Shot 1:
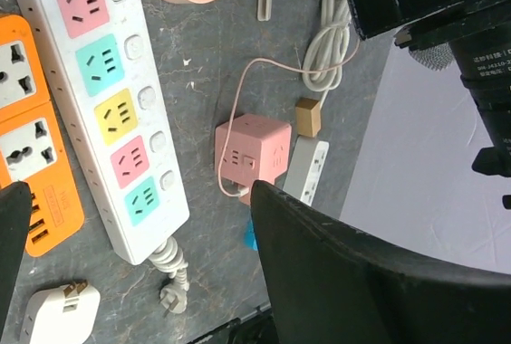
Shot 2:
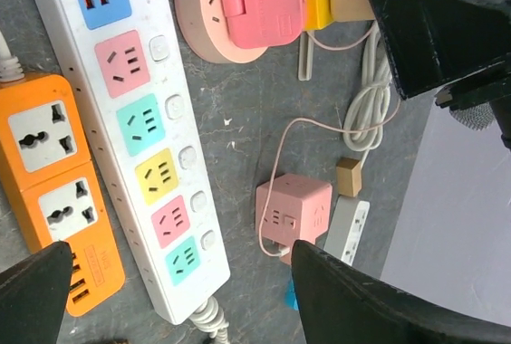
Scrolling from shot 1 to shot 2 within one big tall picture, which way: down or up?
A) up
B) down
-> A
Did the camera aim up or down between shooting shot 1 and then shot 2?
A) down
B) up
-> B
